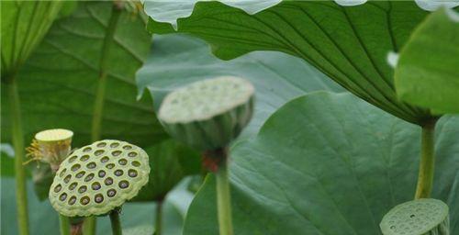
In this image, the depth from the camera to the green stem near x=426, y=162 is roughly one hundred sixty-six centimetres.
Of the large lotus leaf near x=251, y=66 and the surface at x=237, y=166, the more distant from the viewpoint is the large lotus leaf near x=251, y=66.
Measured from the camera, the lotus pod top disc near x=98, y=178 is one hundred forty-six centimetres away.
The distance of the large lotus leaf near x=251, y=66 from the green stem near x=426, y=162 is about fifty-four centimetres.
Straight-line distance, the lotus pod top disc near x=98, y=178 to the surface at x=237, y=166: thirty-five centimetres.
